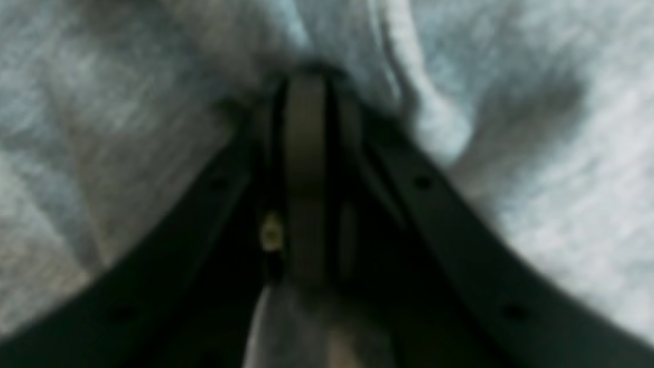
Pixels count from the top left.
How far is the t-shirt at (601, 128) to pixel (481, 237)? (Unit: m) Tell me briefly.
I'd say 0.041 m.

What's the distance to pixel (43, 247) from the camera position? (Unit: m) Tell me briefly.
Estimated at 0.128 m.

Judging from the image, how far is pixel (596, 156) from pixel (43, 247)? (Unit: m) Tell me briefly.
Just about 0.130 m.

